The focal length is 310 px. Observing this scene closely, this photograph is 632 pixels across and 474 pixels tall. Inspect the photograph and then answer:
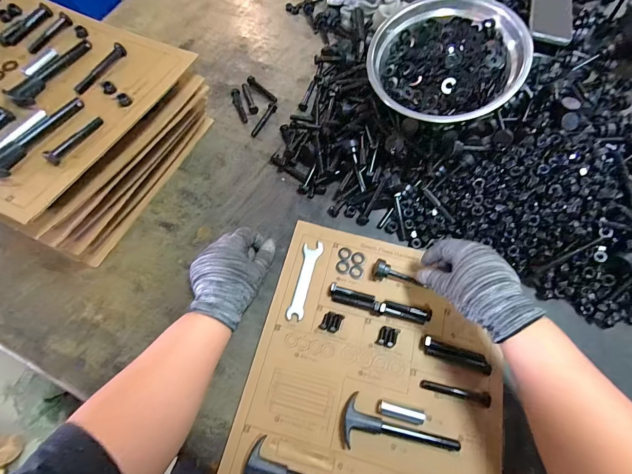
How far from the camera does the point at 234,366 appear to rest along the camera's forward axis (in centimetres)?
39.1

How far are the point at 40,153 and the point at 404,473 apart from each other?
0.548 metres

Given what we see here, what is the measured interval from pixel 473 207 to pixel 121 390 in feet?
1.570

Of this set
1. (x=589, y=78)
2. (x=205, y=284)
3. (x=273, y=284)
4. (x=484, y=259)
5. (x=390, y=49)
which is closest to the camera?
(x=484, y=259)

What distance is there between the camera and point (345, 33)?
24.94 inches

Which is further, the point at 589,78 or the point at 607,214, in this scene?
the point at 589,78

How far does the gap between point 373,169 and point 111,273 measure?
0.410 metres

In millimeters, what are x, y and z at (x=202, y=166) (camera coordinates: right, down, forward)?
(-188, -116, 514)

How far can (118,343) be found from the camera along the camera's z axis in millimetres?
403

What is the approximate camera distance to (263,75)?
1.963 feet

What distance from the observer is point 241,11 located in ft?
2.237

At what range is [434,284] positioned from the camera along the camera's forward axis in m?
0.374

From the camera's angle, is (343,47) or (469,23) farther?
(343,47)

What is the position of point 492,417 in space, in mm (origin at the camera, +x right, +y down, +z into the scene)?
(204, 208, 360)

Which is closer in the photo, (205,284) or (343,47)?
(205,284)

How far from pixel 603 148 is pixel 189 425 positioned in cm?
66.7

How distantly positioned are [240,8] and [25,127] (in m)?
0.519

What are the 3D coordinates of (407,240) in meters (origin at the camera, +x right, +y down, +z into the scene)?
(0.136, 0.005, 0.462)

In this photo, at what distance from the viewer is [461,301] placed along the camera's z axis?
1.111 feet

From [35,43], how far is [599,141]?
0.838 m

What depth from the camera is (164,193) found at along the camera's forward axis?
49.3 cm

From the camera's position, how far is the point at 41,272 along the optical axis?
17.63 inches

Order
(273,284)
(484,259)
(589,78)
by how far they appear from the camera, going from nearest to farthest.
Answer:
(484,259) < (273,284) < (589,78)
